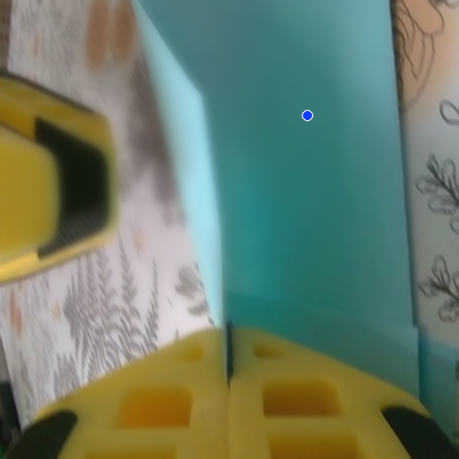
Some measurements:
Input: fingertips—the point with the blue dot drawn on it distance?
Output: Right now, the point with the blue dot drawn on it is 1.9 inches from the gripper tips.
